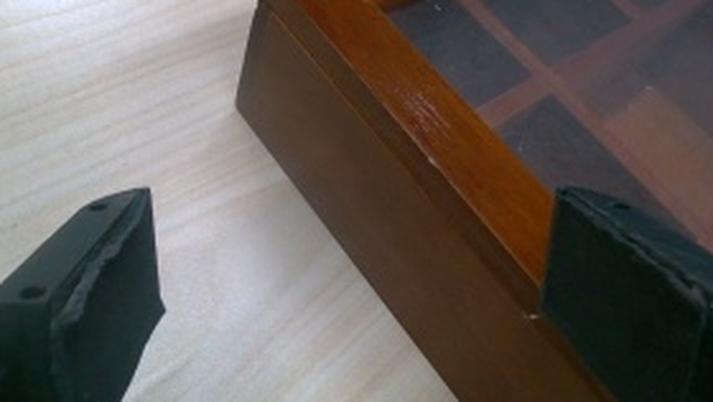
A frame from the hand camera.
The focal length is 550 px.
| which farther the spot at (x=347, y=220) vs the spot at (x=691, y=52) | the spot at (x=691, y=52) |
| the spot at (x=159, y=49) distance from the spot at (x=347, y=220) | 97 mm |
| distance between the spot at (x=314, y=179) and the spot at (x=360, y=19) | 52 mm |
| viewer distance to the spot at (x=314, y=179) | 180 mm |
| the spot at (x=403, y=382) compared to the spot at (x=159, y=49), nearer | the spot at (x=403, y=382) |
